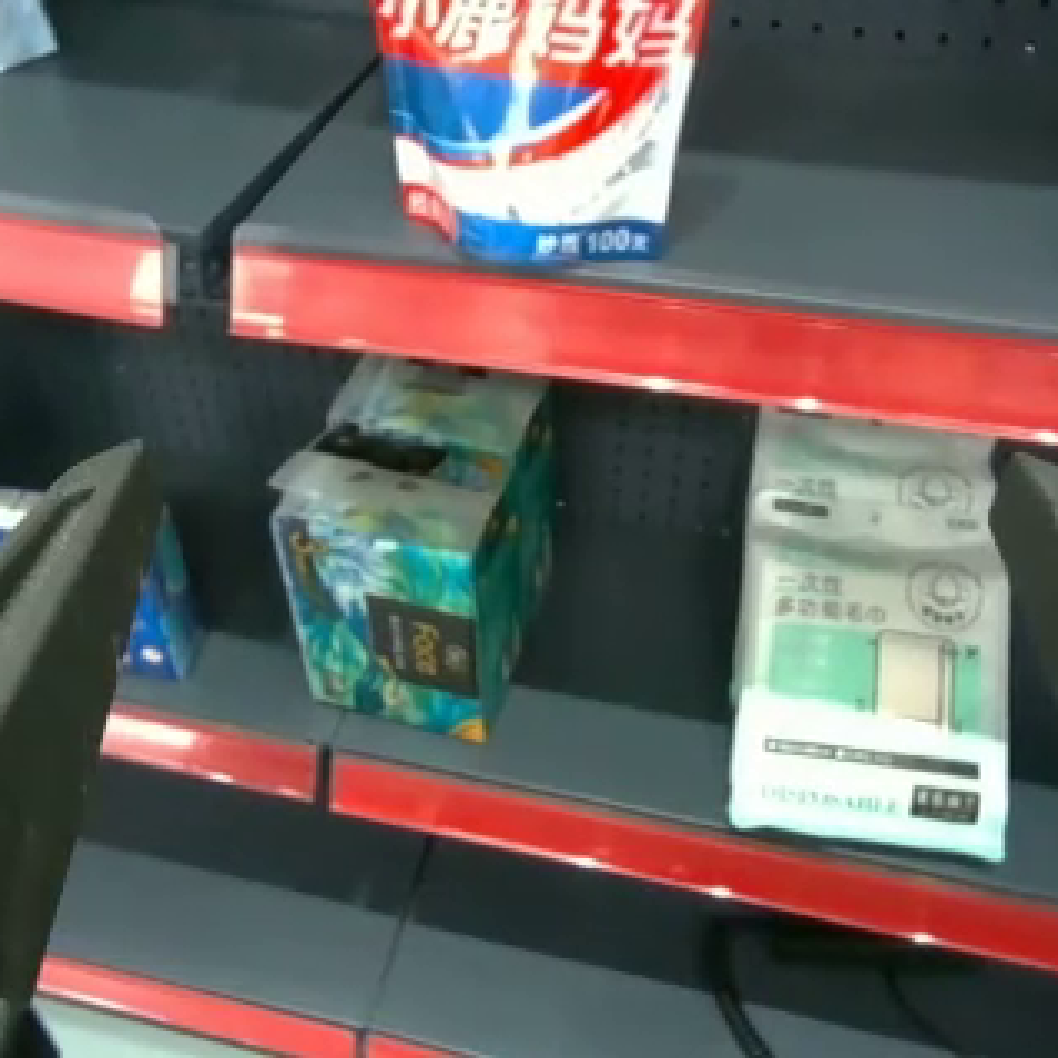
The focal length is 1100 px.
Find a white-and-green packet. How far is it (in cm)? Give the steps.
Location: (870, 640)
Edge pixels: (739, 623), (1011, 647)
Size in the image = √((1011 - 739)² + (647 - 623)²) = 273 px
True size ≈ 17.2 cm
Depth = focal length × true size / size in the image = 1100 × 17.2 / 273 = 69.3 cm
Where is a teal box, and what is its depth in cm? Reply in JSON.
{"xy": [407, 553], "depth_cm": 63.0}
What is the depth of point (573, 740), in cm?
73.5
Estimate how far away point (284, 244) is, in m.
0.48
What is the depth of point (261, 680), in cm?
76.2
